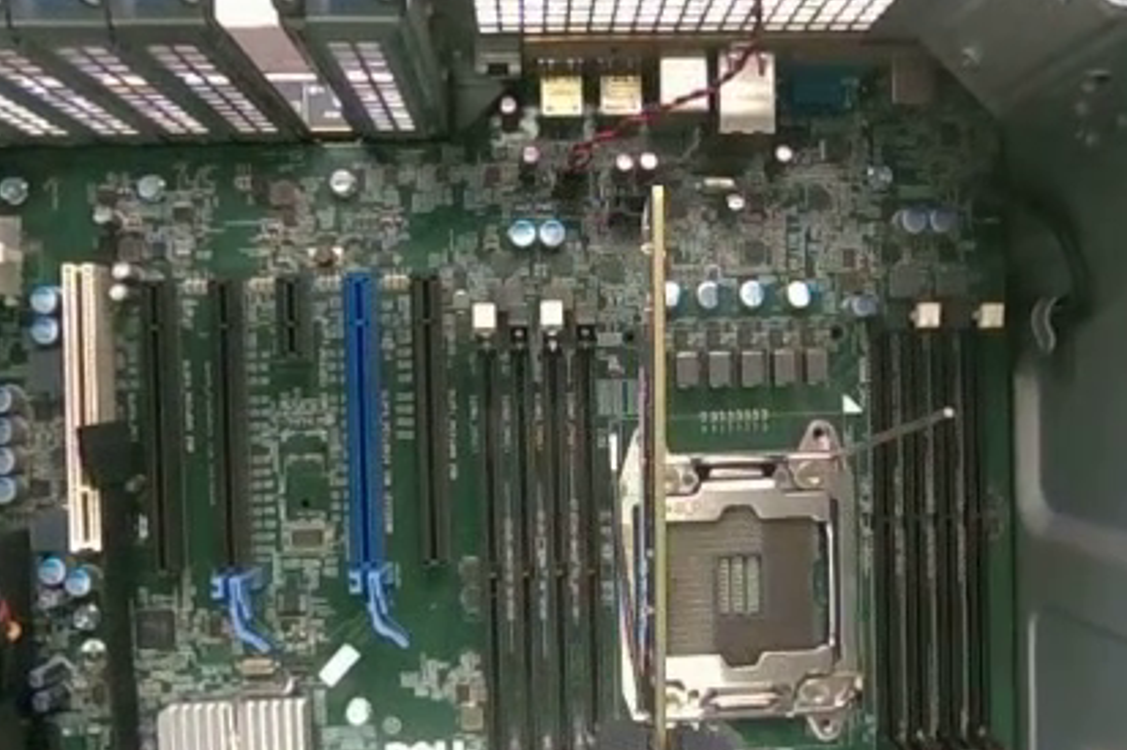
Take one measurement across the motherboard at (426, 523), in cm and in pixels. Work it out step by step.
Physical span: about 30.5 cm
Edge pixels: (39, 566), (1008, 459)
Apparent span = sqrt((1008 - 39)^2 + (566 - 459)^2) = 975 px
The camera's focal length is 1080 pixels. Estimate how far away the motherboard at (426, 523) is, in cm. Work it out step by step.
Distance from the camera = focal length * physical span / apparent span = 1080 * 30.5 / 975 = 33.8 cm
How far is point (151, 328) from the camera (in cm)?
32.4
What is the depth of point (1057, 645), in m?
0.330
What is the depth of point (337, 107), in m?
0.299
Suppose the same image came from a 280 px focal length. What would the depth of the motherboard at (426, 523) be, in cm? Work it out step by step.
Distance from the camera = focal length * physical span / apparent span = 280 * 30.5 / 975 = 8.8 cm
